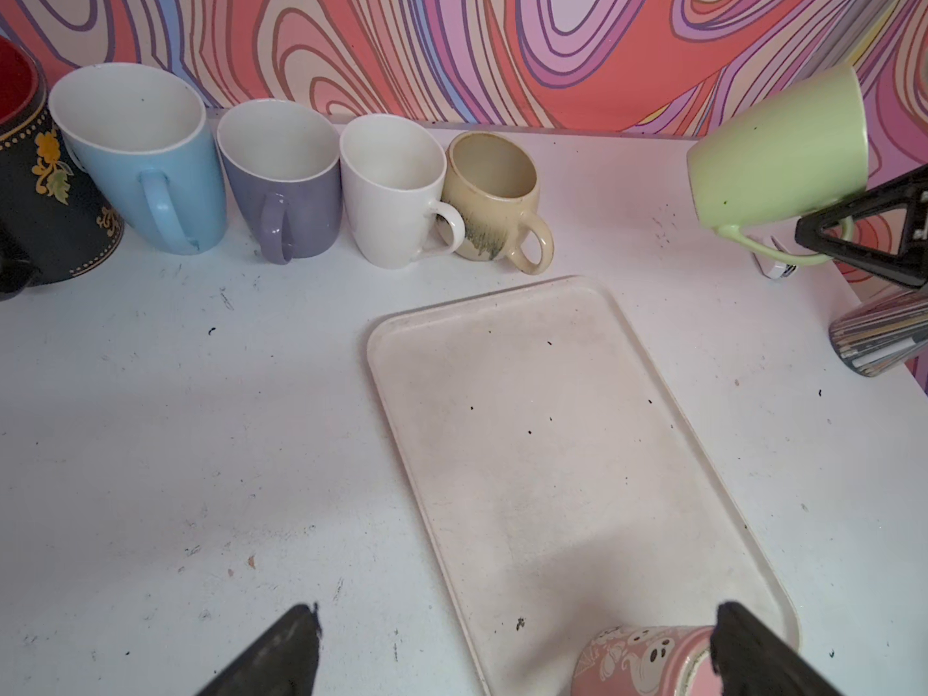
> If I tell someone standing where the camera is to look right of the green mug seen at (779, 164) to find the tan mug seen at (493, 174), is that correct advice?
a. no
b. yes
a
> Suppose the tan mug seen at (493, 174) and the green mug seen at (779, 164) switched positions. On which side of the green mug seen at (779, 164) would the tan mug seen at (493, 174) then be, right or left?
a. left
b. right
b
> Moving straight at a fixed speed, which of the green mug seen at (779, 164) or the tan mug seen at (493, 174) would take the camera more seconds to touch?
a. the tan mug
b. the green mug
a
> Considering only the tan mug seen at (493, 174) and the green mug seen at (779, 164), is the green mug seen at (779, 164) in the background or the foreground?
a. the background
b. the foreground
b
